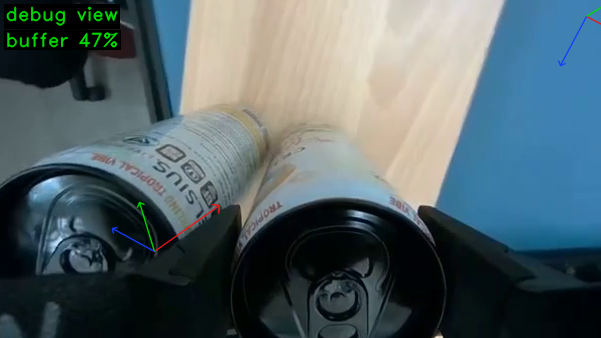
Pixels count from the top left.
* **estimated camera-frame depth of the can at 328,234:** 0.077 metres.
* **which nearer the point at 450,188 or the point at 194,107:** The point at 194,107.
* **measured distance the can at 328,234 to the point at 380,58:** 0.161 metres.
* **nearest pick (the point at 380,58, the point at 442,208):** The point at 380,58.
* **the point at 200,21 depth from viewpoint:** 0.201 metres.
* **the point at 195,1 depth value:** 0.199 metres.
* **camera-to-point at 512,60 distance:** 0.245 metres.
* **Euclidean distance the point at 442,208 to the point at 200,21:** 0.238 metres.
